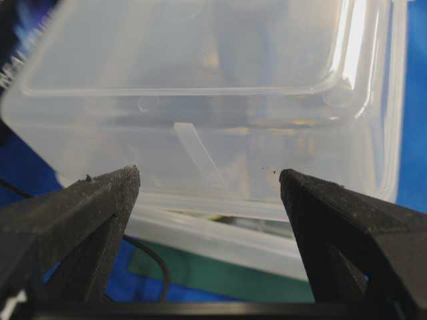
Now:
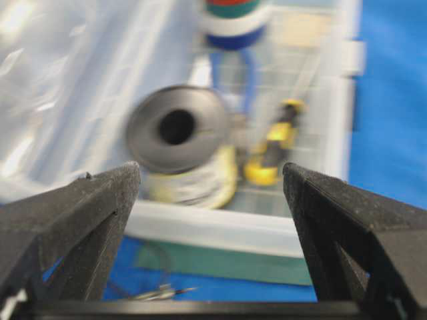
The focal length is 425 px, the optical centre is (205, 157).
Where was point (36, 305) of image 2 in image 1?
on the gripper
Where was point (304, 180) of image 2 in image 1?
on the gripper
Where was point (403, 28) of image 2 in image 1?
out of view
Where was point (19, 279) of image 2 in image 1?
on the gripper
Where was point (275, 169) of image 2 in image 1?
hidden
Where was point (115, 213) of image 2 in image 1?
on the gripper
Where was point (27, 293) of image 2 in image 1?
on the gripper
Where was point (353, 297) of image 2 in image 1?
on the gripper
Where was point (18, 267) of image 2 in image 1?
on the gripper
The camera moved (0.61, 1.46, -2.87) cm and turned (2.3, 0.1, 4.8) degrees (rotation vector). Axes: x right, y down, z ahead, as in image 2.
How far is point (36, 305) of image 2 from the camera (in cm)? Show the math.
Same point in image 1: it moves with the camera, so can't triangulate
Depth ≈ 8.9 cm
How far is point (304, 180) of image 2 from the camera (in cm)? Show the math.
Same point in image 1: it moves with the camera, so can't triangulate
Depth ≈ 13.7 cm
